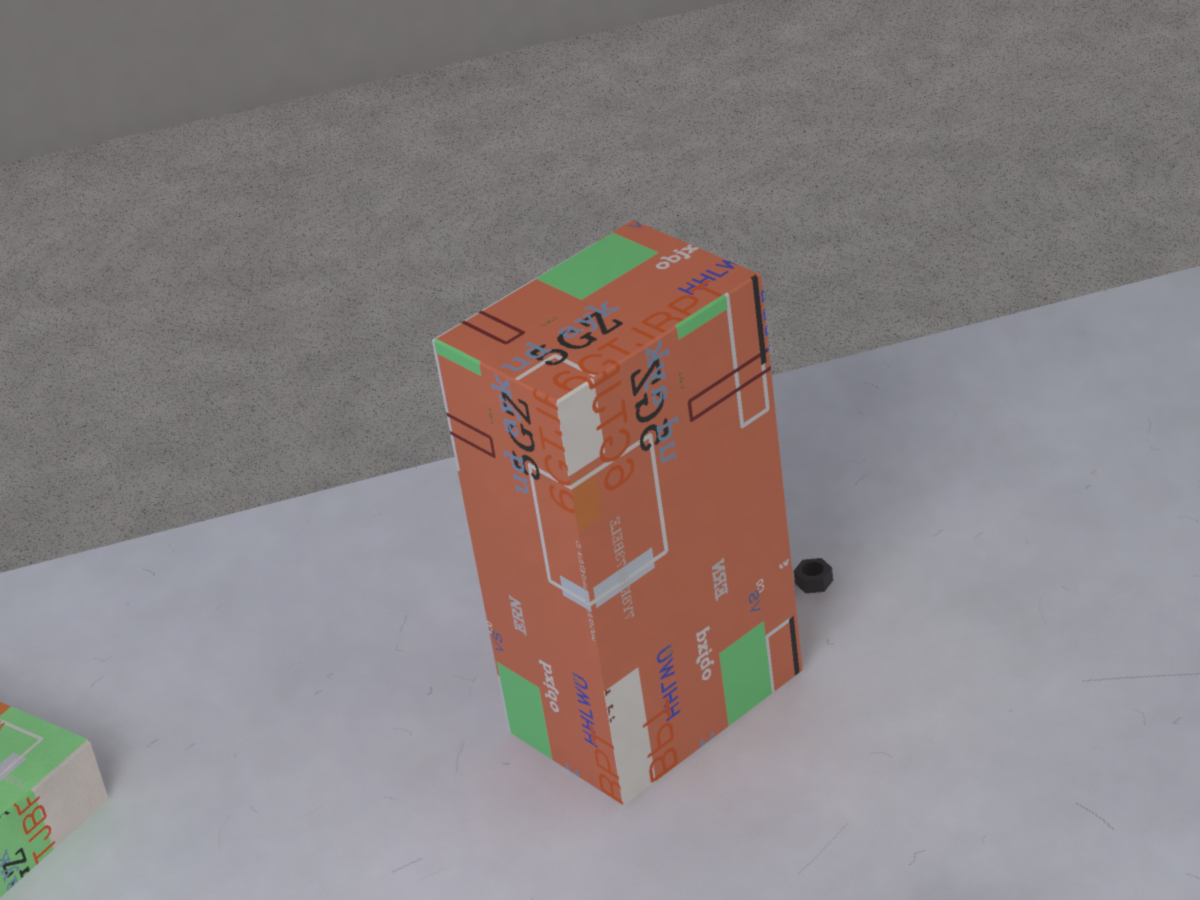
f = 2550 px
**Question:** depth from camera for the nut at x=813, y=575
A: 984mm
B: 579mm
**Answer:** A

**Question:** depth from camera for the box at x=625, y=503
A: 834mm
B: 1524mm
**Answer:** A

**Question:** depth from camera for the point at x=92, y=769
A: 453mm
B: 919mm
**Answer:** B

**Question:** depth from camera for the point at x=1106, y=424
A: 603mm
B: 1794mm
C: 1040mm
**Answer:** C

**Question:** depth from camera for the point at x=637, y=341
A: 221mm
B: 1566mm
C: 816mm
D: 425mm
**Answer:** C

**Question:** depth from camera for the point at x=138, y=583
A: 1035mm
B: 218mm
C: 475mm
D: 100mm
**Answer:** A

